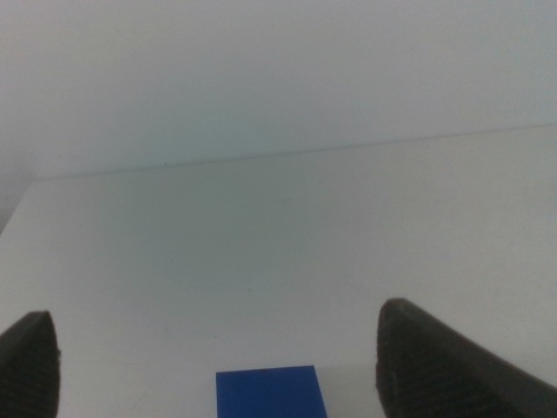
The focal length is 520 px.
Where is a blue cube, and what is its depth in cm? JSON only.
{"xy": [272, 393], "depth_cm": 25.6}
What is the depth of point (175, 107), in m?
0.59
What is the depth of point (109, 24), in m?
0.55
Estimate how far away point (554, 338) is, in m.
0.33
